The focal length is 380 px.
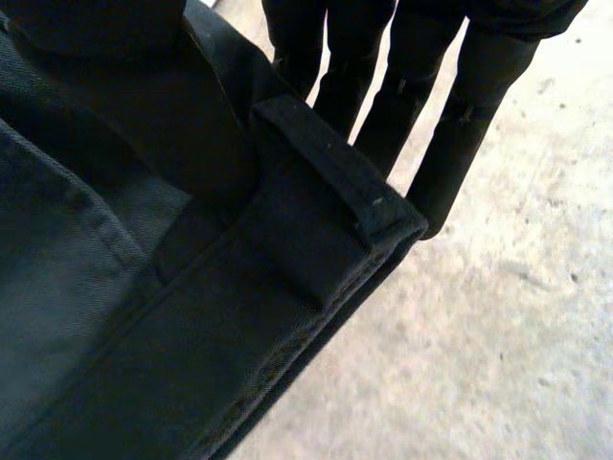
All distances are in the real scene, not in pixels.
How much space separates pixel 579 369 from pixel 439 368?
17.7cm

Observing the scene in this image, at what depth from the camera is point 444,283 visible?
0.582m

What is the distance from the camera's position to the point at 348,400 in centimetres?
58.8

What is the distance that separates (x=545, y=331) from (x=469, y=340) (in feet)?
0.327

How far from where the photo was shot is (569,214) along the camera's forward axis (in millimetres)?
545

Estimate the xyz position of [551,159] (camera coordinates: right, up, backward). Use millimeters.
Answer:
(380, 103, -573)

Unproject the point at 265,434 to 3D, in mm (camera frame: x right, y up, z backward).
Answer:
(-62, -343, -619)

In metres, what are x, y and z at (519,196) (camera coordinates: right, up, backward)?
(0.332, 0.046, -0.576)

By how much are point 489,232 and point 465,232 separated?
0.034m

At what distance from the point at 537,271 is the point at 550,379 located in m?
0.146

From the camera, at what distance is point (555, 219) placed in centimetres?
55.0

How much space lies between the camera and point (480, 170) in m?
0.609

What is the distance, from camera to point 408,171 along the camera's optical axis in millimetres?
656

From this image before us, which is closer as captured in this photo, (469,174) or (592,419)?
(592,419)

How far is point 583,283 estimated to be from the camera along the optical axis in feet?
1.695

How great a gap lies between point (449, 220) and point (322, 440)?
0.400m

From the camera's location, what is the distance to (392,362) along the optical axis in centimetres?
57.9

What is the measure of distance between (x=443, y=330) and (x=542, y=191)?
0.846 ft

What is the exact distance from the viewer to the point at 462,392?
53.5cm
